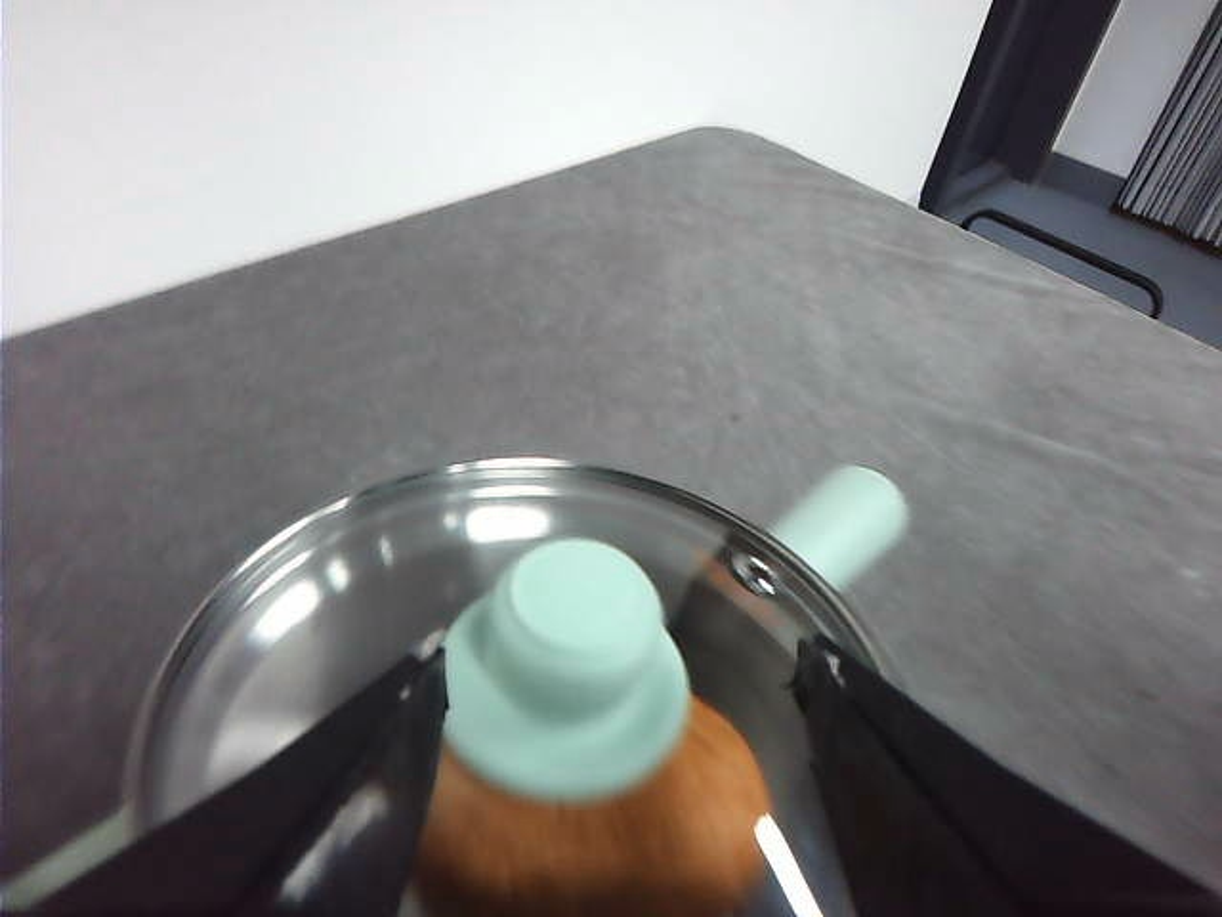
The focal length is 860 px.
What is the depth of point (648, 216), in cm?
67.5
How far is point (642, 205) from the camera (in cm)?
68.7
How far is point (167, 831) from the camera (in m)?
0.077
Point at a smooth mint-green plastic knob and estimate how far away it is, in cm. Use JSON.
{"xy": [566, 677], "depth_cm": 14.9}
